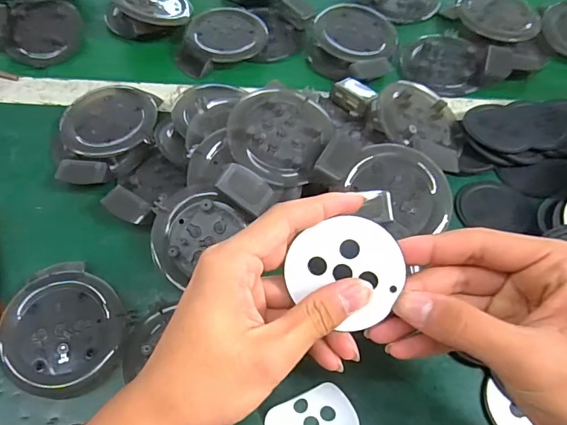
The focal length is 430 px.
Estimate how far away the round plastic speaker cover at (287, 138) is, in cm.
34.8
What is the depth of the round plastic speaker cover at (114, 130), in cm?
40.3
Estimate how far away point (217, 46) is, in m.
0.467
